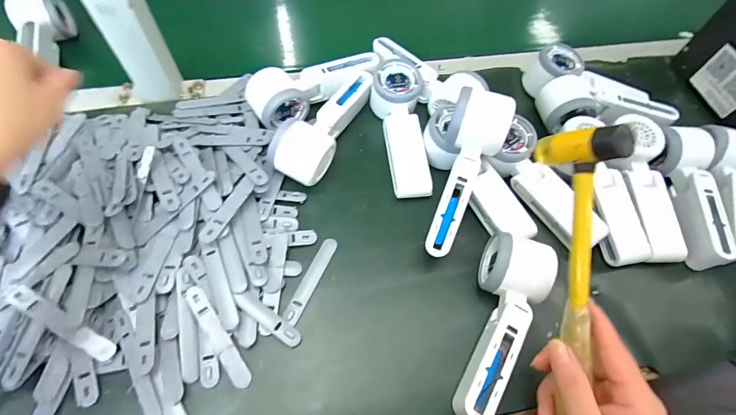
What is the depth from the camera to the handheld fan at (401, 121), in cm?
43.4
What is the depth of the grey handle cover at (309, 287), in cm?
35.5
